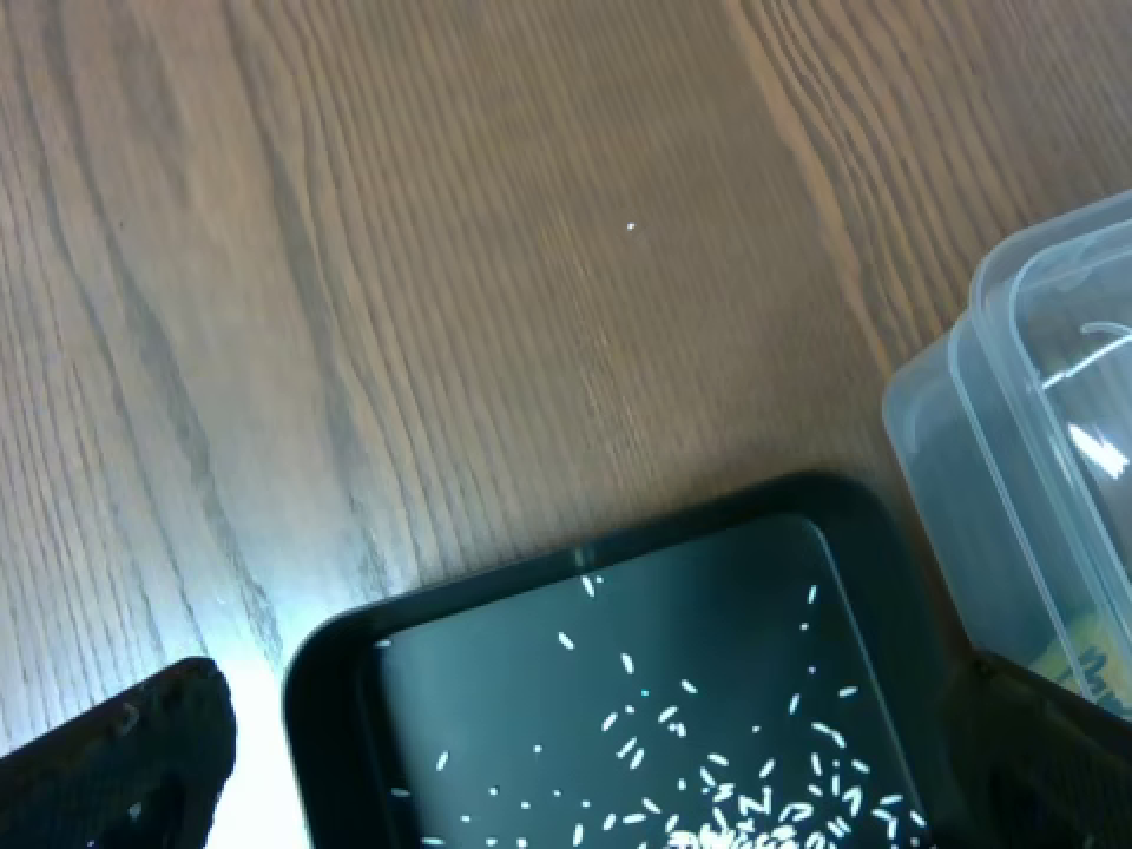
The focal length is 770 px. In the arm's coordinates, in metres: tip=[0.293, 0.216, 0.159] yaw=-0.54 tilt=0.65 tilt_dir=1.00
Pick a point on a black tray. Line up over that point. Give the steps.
Black tray: at (442, 673)
Spot straight below the gripper: (565, 623)
Offset right in the picture ≈ -0.041 m
Offset up in the picture ≈ -0.017 m
Picture right, in the arm's axes = (cos(yaw), sin(yaw)) = (cos(-0.54), sin(-0.54)) = (0.858, -0.514)
Picture up, in the arm's axes = (-sin(yaw), cos(yaw)) = (0.514, 0.858)
Move = offset right · picture right + offset up · picture up = -0.041 · (0.858, -0.514) + (-0.017) · (0.514, 0.858) = (-0.044, 0.006) m
Goal = tip + move = (0.293, 0.216) + (-0.044, 0.006) = (0.249, 0.222) m
Distance to move = √((-0.044)² + 0.006²) = 0.044 m
Lined up before moving (within 0.02 m)? 0.044 ≥ 0.02, so no
